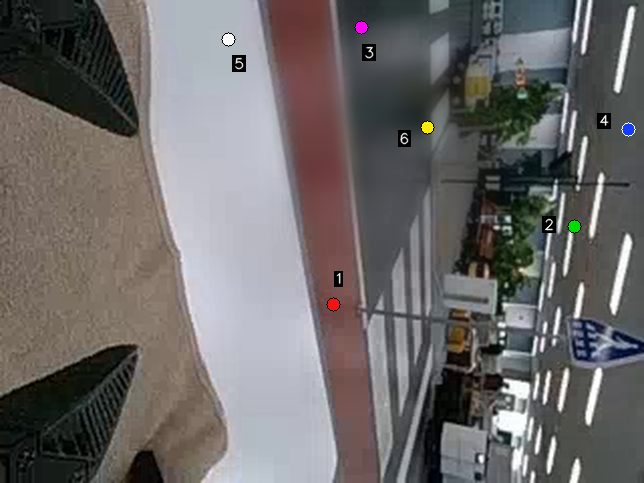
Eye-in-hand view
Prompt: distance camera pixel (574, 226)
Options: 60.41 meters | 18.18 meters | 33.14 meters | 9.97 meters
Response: 9.97 meters

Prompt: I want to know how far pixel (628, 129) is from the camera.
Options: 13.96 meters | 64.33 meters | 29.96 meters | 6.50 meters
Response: 6.50 meters

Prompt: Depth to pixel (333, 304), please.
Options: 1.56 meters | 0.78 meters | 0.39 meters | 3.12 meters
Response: 3.12 meters

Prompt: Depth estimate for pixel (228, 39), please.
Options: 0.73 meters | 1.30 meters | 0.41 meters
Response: 0.41 meters

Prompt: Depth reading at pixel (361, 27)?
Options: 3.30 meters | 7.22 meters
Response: 3.30 meters

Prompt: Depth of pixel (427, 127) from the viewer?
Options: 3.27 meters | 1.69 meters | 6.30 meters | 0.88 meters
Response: 6.30 meters

